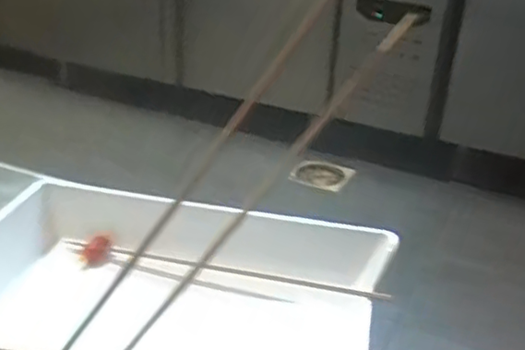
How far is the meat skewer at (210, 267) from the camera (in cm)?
61.8
